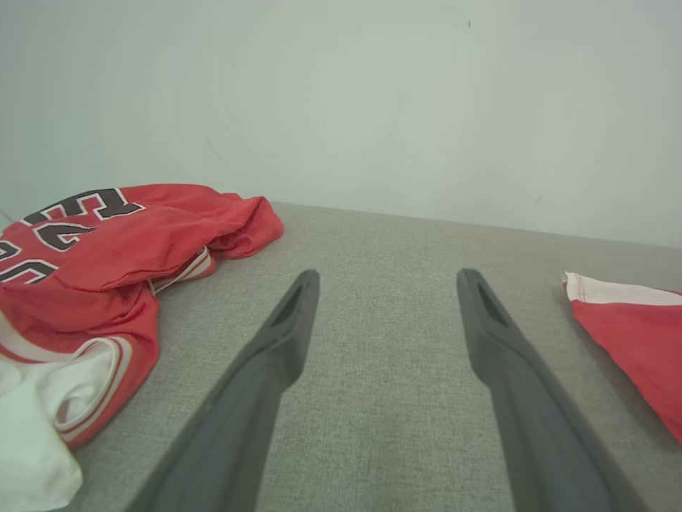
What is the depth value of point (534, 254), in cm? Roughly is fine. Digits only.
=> 35
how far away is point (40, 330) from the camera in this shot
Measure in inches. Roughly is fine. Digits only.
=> 9
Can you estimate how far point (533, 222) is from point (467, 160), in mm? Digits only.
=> 175
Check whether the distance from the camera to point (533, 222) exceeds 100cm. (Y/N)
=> N
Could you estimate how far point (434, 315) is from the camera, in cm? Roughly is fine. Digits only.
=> 26
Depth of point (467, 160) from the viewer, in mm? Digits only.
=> 562
